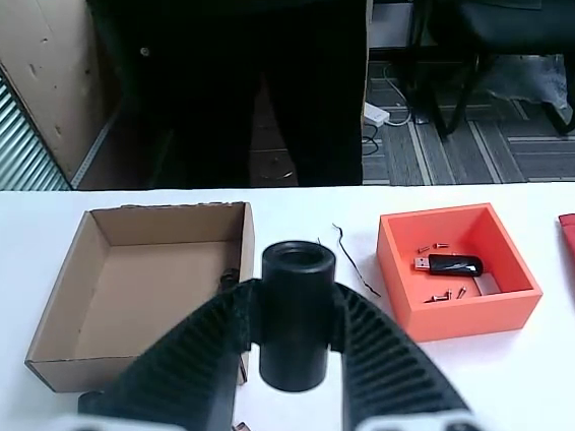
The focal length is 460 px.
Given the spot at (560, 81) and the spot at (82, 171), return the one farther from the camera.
The spot at (560, 81).

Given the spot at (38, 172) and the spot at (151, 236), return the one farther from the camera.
The spot at (38, 172).

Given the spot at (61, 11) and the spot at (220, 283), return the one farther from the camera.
The spot at (61, 11).

